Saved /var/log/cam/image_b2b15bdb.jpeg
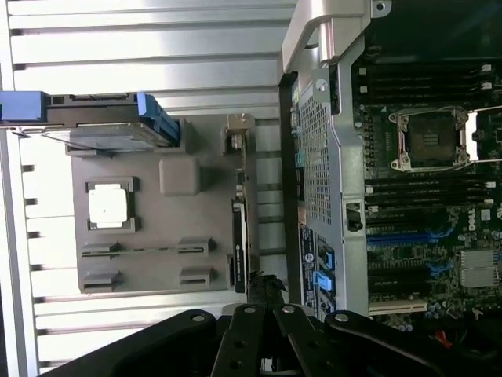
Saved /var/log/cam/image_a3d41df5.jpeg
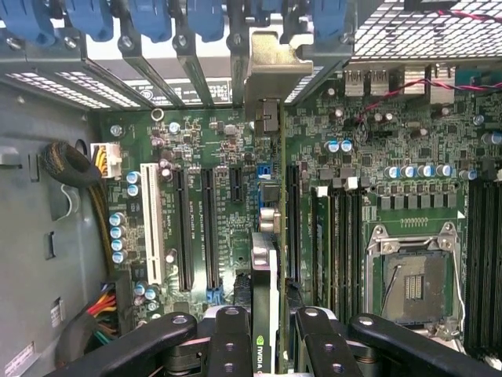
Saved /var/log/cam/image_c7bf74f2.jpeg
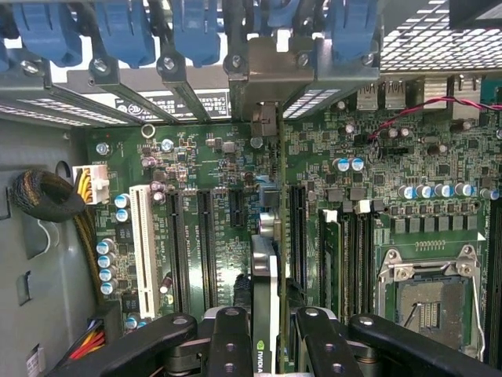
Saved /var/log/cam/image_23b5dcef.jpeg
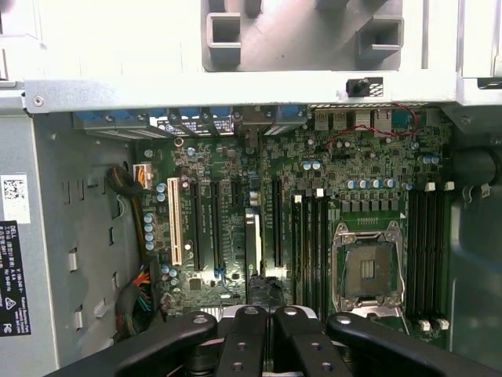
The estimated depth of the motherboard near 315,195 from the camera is 30.6 centimeters.
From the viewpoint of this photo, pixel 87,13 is 30.8 centimeters away.
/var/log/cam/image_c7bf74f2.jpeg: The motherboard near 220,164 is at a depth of 20.4 centimeters.
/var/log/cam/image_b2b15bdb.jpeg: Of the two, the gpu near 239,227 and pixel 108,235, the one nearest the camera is the gpu near 239,227.
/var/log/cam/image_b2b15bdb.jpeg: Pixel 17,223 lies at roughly 36.7 centimeters from the camera.
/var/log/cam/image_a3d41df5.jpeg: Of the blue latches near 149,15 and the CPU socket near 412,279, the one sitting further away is the CPU socket.
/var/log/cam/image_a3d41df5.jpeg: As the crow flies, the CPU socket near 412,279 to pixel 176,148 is 20.7 centimeters.
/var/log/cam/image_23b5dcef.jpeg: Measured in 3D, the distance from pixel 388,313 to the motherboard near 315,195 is 14.9 centimeters.
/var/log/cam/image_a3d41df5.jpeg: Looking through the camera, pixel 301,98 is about 20.1 centimeters away.
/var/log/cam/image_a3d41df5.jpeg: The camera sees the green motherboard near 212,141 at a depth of 22.5 centimeters.
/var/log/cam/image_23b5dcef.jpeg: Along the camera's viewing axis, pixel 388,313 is 32.2 centimeters out.
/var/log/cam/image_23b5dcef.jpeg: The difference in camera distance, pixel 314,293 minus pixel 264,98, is 16.6 centimeters.
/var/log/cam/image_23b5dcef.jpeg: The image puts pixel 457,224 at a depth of 32.1 centimeters.
